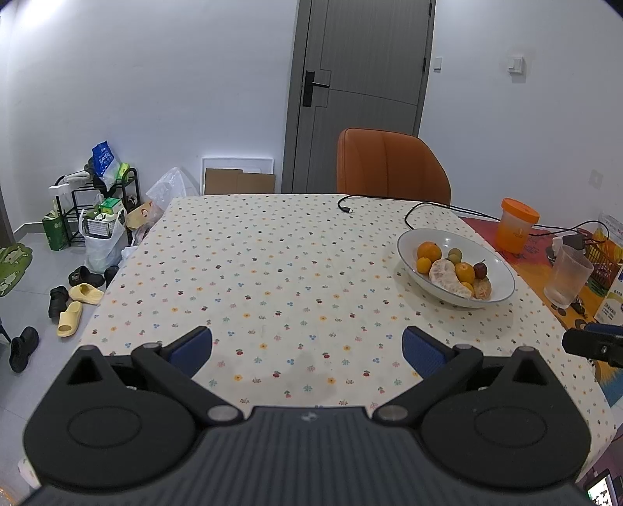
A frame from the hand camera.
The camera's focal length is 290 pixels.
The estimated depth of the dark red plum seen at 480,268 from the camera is 39 cm.
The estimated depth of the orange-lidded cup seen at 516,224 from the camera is 52 cm.
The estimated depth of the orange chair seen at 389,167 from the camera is 86 cm.
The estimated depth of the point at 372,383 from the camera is 26 cm.
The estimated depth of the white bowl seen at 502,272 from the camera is 40 cm.
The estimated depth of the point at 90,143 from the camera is 143 cm.
